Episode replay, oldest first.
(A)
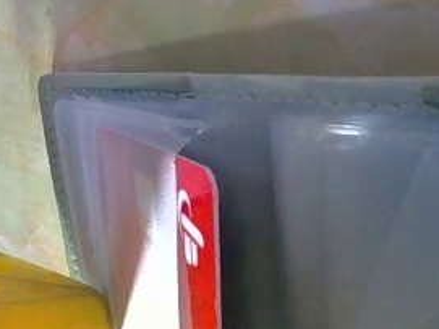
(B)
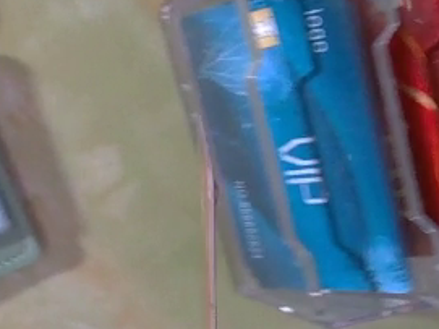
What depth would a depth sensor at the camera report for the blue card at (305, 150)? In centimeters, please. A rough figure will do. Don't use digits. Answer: nineteen centimetres
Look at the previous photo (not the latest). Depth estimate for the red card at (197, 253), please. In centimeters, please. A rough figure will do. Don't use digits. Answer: nine centimetres
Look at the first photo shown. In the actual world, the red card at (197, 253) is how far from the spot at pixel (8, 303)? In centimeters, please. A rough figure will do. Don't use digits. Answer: five centimetres
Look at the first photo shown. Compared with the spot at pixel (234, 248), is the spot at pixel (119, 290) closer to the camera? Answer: no
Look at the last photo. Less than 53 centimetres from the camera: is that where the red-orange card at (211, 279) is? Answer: yes
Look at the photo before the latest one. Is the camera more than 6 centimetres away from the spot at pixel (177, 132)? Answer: yes
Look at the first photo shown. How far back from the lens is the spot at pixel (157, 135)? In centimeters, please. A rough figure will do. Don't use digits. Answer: twelve centimetres
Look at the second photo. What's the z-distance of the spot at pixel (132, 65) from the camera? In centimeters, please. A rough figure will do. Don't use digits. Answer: twenty-one centimetres
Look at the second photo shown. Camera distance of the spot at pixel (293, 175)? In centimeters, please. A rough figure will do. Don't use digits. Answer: nineteen centimetres
